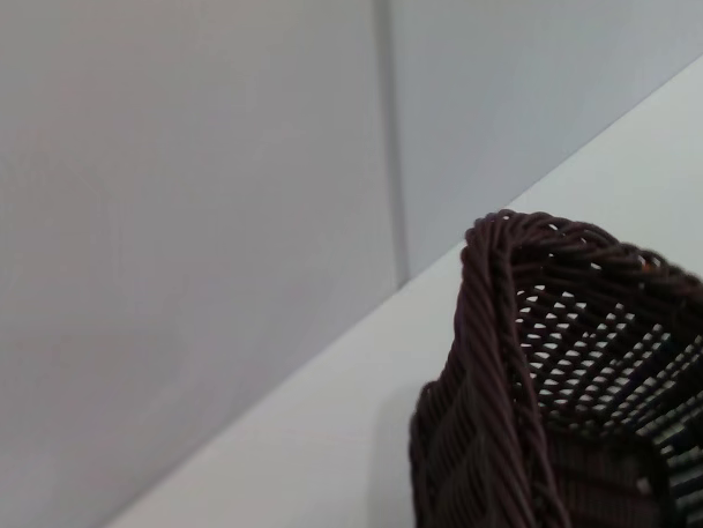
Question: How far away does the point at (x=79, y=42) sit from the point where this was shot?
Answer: 0.29 m

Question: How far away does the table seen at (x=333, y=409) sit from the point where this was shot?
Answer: 0.49 m

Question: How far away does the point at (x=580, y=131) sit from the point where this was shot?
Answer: 0.61 m

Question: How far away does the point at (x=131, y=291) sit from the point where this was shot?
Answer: 0.37 m

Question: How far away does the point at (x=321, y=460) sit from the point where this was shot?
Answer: 0.47 m

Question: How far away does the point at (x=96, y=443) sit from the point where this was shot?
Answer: 0.41 m

